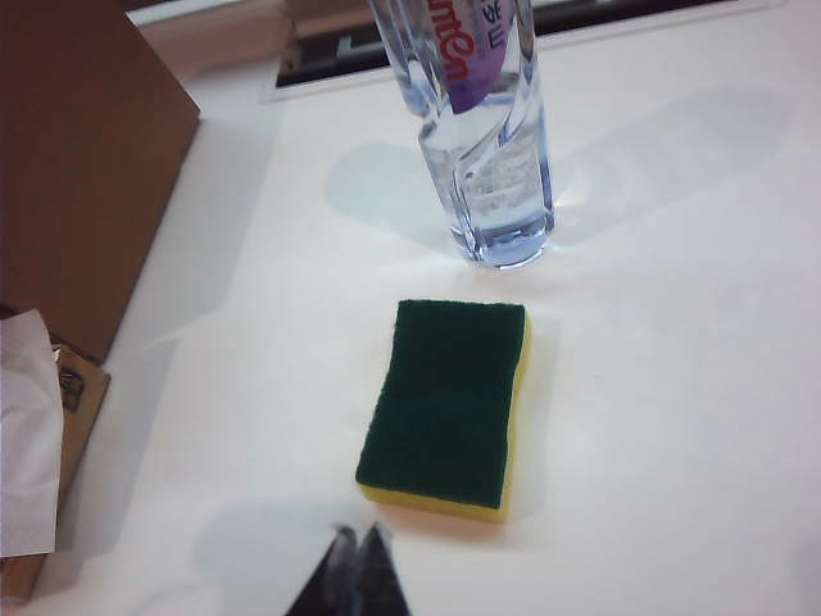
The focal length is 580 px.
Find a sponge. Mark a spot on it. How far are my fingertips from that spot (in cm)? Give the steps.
Where the fingertips would meet: pixel (363, 533), depth ~ 9.6 cm
Sponge: pixel (438, 448), depth ~ 27.2 cm
Ahead = object depth - fingertip depth = 27.2 - 9.6 = 17.6 cm
Right of the fingertips ~ 1.8 cm
Down from the fingertips ~ 2.9 cm
Total distance = sqrt(ahead**2 + right**2 + down**2) = sqrt(17.6**2 + 1.8**2 + 2.9**2) = 17.9 cm
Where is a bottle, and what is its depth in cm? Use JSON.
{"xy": [459, 54], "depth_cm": 22.6}
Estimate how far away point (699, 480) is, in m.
0.263
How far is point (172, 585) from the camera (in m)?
0.302
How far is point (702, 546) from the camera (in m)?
0.250
